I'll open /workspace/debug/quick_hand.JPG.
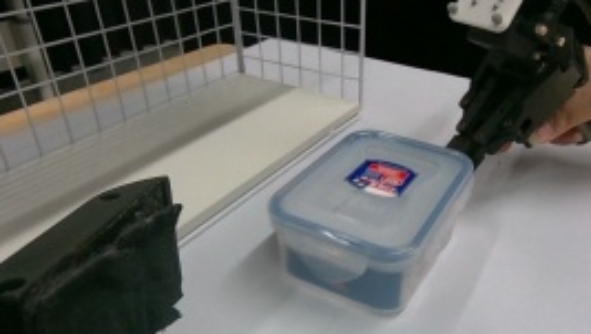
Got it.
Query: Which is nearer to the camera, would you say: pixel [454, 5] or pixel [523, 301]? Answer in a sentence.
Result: The nearer one is pixel [523, 301].
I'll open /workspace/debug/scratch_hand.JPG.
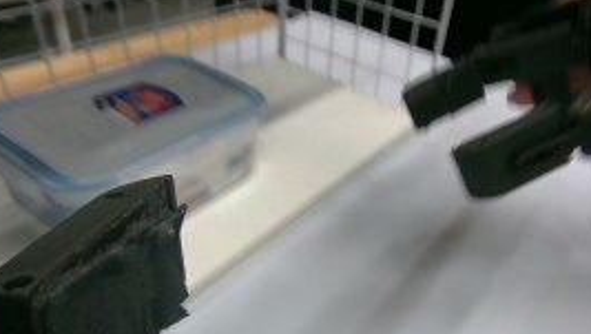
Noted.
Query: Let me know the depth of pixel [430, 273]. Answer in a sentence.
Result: That's 26.3 cm.
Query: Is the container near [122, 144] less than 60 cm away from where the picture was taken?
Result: yes
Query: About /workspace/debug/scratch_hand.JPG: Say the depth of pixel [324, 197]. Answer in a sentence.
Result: I'd estimate 30.2 cm.
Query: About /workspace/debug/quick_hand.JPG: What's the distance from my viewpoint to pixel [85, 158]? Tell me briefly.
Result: 40.2 cm.
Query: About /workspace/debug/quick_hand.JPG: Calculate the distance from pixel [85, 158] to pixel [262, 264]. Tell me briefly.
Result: Estimated: 18.5 cm.
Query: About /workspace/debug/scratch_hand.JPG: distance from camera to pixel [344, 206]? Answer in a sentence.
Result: The depth is 30.9 cm.
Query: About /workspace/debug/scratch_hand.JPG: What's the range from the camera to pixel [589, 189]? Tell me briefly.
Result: Roughly 33.7 cm.
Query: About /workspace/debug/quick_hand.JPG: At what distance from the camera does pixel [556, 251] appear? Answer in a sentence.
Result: Pixel [556, 251] sits about 29.6 cm away.
